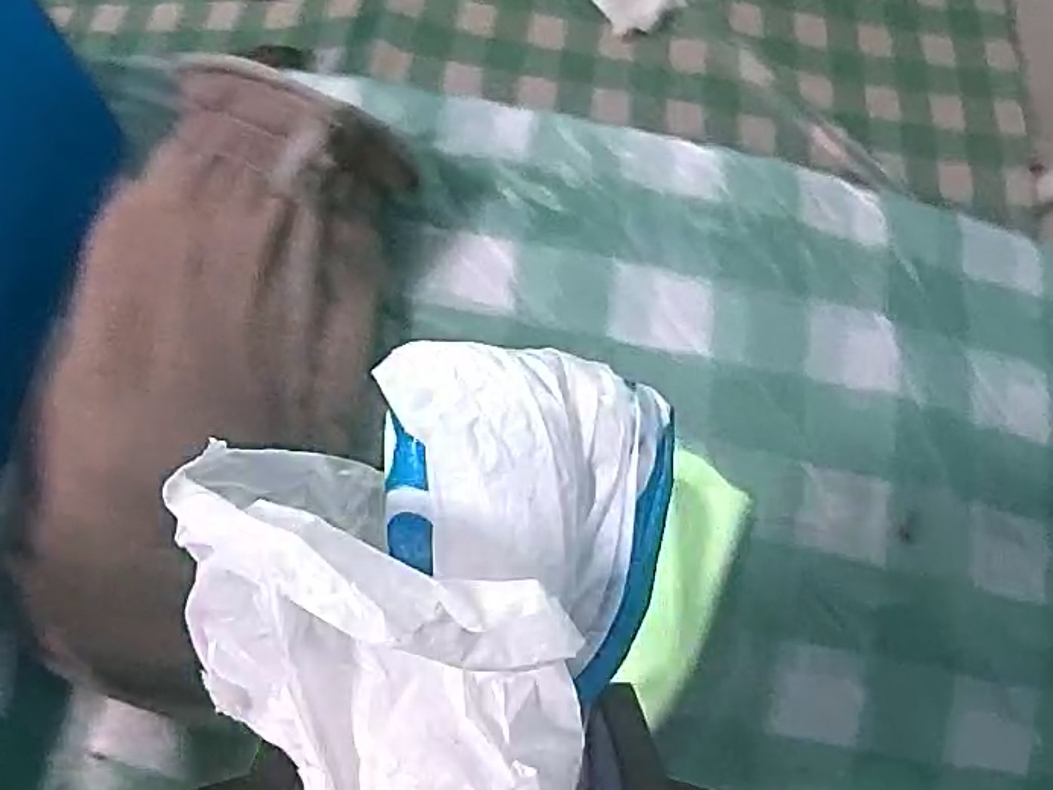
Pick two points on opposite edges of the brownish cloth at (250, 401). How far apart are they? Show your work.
Physical span ≈ 10.0 cm
Edge pixels: (59, 341), (365, 437)
Span in the image = √((365 - 59)² + (437 - 341)²) = 321 px
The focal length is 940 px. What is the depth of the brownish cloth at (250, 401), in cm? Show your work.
Depth = focal length × physical span / span in the image = 940 × 10.0 / 321 = 29.3 cm
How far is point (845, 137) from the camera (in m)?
0.695
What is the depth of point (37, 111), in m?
0.268
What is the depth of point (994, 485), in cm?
29.0
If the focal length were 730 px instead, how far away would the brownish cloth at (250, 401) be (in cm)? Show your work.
Depth = focal length × physical span / span in the image = 730 × 10.0 / 321 = 22.7 cm
